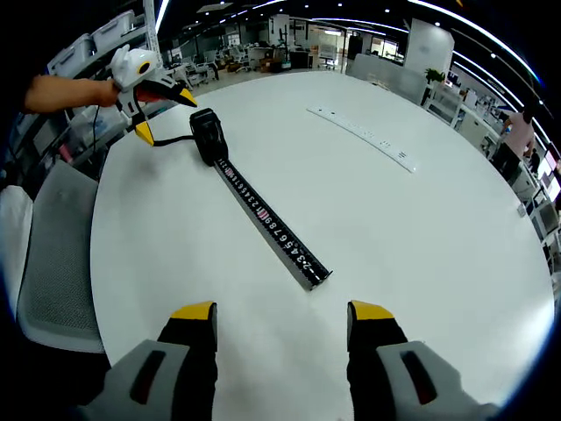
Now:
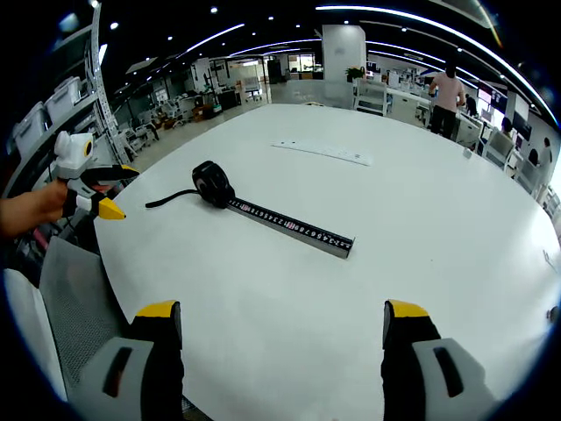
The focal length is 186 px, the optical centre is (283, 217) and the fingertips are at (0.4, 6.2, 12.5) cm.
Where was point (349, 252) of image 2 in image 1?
[315, 286]
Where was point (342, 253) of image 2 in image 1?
[306, 284]
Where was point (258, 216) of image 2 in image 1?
[236, 187]
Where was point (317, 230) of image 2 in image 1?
[291, 235]
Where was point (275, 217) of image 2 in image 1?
[252, 197]
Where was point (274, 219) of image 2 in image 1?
[250, 199]
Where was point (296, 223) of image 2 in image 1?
[271, 214]
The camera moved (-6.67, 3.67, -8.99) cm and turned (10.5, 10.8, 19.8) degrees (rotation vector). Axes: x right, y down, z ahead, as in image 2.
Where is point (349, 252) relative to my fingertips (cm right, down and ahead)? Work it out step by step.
Match in image 1: (315, 286)
Lens distortion: small
Without the rotation = (315, 286) rotated by (-10.5, -10.8, -19.8) degrees = (310, 315)
Disparity in y = 315 - 252 = 63 px
Pixels from centre = 315 - 217 = 98 px
Depth = (focal length * move down - pixels from centre * move ahead) / disparity = (186 * 3.67 - 98 * (-8.99)) / 63 = (682.62 - (-881.02)) / 63 = 1563.64 / 63 = 24.8 cm
Right of the camera ~ 9.2 cm
Down from the camera ~ 5.0 cm
From the fingertips = (right, down, depth) - fingertips = (9.2, 5.0, 24.8) - (0.4, 6.2, 12.5) = (8.8, -1.2, 12.3) cm
Between the fingers? no
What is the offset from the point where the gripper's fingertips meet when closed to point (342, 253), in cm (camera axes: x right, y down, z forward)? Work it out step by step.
Match in image 1: (306, 284)
Lens distortion: small
Without the rotation = (306, 284) rotated by (-10.5, -10.8, -19.8) degrees = (301, 317)
Disparity in y = 317 - 253 = 64 px
Pixels from centre = 317 - 217 = 100 px
Depth = (focal length * move down - pixels from centre * move ahead) / disparity = (186 * 3.67 - 100 * (-8.99)) / 64 = (682.62 - (-899)) / 64 = 1581.62 / 64 = 24.7 cm
Right of the camera ~ 8.2 cm
Down from the camera ~ 5.1 cm
From the fingertips = (right, down, depth) - fingertips = (8.2, 5.1, 24.7) - (0.4, 6.2, 12.5) = (7.8, -1.1, 12.2) cm
Between the fingers? no
